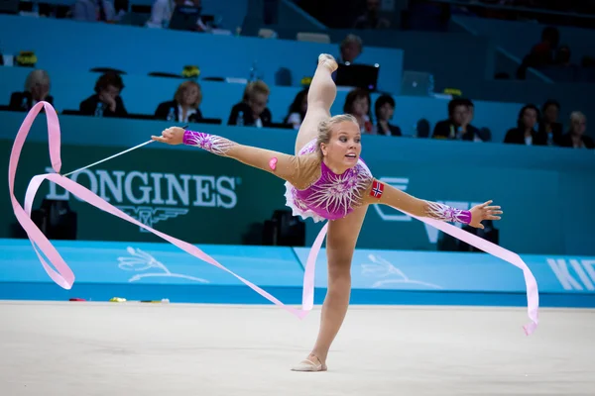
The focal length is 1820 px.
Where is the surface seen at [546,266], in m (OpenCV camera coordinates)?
(2.09, 0.58, 15.25)

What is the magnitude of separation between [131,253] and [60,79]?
375 cm

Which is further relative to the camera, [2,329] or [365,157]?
[365,157]

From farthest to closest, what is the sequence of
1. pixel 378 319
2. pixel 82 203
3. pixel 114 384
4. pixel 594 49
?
1. pixel 594 49
2. pixel 82 203
3. pixel 378 319
4. pixel 114 384

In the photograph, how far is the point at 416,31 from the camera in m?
24.9

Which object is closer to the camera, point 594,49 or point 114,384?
point 114,384

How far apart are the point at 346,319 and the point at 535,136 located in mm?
6928

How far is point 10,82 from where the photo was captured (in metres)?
16.4

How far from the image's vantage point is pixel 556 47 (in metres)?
26.1

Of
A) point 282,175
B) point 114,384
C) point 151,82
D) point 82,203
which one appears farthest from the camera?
point 151,82

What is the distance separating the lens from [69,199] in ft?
47.9

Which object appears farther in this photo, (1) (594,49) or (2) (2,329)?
(1) (594,49)

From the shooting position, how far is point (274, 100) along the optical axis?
18641 mm

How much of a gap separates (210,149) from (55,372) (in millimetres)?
1443

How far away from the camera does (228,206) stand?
15.1 meters

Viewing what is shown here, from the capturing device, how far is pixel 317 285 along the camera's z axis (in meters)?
14.1

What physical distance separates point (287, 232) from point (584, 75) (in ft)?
34.9

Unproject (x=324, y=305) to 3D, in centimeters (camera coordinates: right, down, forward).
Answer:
(13, 50, 849)

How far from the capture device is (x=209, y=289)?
13742 mm

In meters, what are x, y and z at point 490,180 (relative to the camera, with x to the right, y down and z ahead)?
(1.68, -0.15, 15.91)

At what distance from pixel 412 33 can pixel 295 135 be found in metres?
9.70

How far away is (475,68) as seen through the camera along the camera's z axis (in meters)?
24.5

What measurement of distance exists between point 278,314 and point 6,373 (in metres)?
5.17
